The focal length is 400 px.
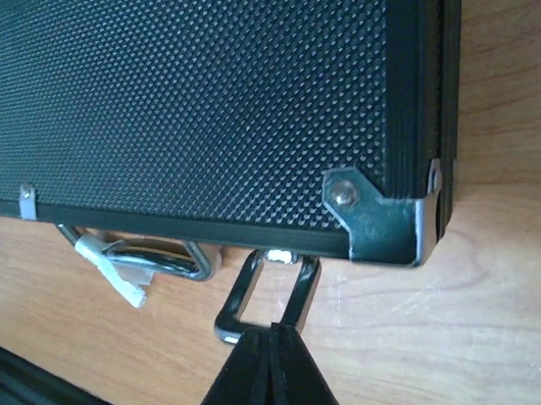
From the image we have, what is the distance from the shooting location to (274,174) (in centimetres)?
9.7

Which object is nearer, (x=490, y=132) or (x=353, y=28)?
(x=353, y=28)

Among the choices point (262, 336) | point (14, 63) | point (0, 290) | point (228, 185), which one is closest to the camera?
point (262, 336)

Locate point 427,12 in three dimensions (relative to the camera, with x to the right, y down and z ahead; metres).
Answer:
(0.030, -0.037, 0.077)

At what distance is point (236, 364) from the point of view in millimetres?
70

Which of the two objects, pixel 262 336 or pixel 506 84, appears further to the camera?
pixel 506 84

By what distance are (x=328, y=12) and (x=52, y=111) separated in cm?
10.5

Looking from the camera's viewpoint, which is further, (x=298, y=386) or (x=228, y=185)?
(x=228, y=185)

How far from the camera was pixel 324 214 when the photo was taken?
9.2 cm

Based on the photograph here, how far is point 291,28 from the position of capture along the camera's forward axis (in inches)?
3.49

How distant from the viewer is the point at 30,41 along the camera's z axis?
14.0 centimetres

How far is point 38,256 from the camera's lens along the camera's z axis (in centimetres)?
28.1

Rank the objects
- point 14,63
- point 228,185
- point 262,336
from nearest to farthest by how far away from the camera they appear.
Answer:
point 262,336, point 228,185, point 14,63

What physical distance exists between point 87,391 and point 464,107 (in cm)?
29.7

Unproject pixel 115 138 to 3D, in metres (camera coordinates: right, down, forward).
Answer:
(-0.048, -0.020, 0.123)

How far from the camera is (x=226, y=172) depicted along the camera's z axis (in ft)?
0.341

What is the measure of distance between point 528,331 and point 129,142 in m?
0.142

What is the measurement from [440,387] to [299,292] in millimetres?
79

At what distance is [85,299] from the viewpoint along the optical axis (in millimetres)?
261

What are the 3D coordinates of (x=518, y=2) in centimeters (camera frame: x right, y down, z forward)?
(7.2, -5.8, 11.6)

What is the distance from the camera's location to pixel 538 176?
0.122 metres

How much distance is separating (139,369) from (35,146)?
15.9 centimetres

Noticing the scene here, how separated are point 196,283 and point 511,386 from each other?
0.141 meters
